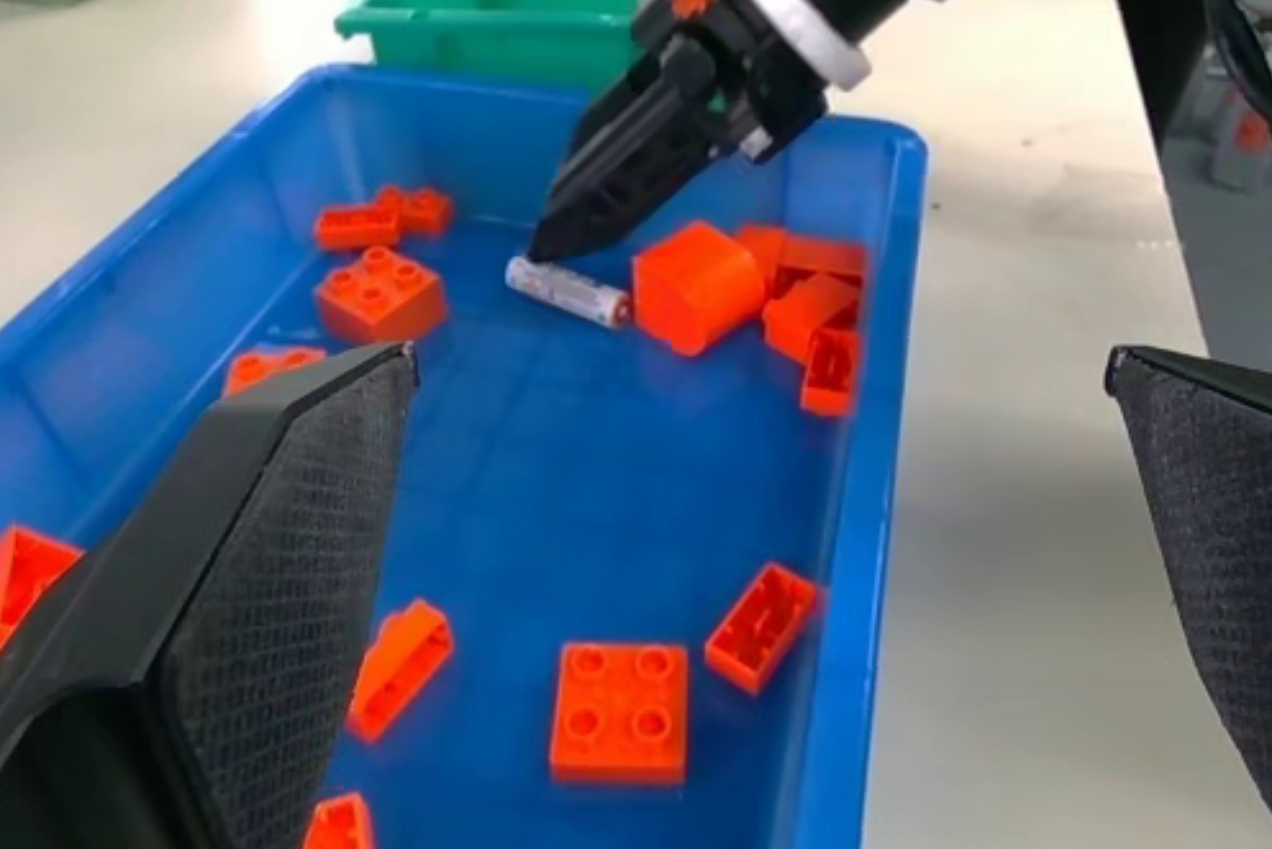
In this photo, which way must the battery travel vertically to reach the orange brick at (624, 693): up or down?
Answer:
Down.
The orange brick at (624, 693) is fixed in place. Closer to the camera or farther from it: which way does the battery have to go to reach it?
Answer:
Closer.
Would a 3 inches gap between the fingers be wide enough for the orange brick at (624, 693)? Yes or no?
Answer:
Yes.
